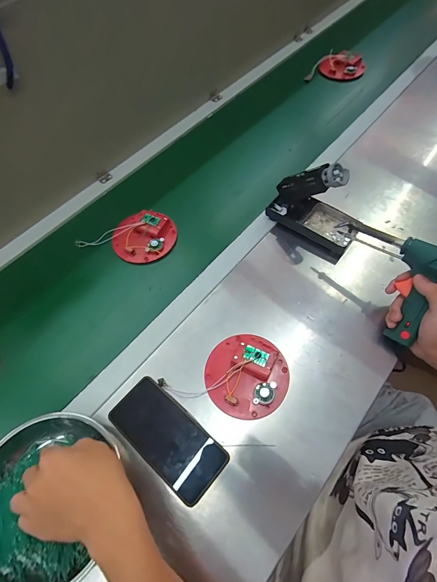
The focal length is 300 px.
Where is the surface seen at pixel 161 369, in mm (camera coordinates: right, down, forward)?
(-86, 119, 451)

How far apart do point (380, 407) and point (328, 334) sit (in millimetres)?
185

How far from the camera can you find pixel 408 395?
531 millimetres

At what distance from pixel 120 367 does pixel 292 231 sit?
391mm

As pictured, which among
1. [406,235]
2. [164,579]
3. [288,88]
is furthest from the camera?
[288,88]

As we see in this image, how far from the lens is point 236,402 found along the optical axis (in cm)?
41.2

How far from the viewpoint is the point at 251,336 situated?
46.2 cm

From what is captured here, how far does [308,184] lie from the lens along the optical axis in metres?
0.511

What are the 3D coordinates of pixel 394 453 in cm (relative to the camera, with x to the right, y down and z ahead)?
(25.1, 23.3, 41.6)

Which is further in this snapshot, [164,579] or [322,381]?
[322,381]

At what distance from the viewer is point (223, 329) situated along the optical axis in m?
0.486

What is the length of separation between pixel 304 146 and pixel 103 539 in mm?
1241

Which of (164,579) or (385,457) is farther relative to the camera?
(385,457)

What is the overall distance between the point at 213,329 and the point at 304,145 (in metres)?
0.943

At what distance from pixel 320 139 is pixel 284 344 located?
0.965 meters

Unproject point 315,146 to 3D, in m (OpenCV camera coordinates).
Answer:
(0.375, -0.552, 1.168)

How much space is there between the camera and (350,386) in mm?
427

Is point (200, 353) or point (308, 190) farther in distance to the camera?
point (308, 190)

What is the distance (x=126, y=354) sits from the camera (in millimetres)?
476

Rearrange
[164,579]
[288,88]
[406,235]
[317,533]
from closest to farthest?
[164,579]
[317,533]
[406,235]
[288,88]

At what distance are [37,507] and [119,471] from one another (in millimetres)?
84

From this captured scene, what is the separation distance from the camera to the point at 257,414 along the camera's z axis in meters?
0.412

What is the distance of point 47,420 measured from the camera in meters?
0.400
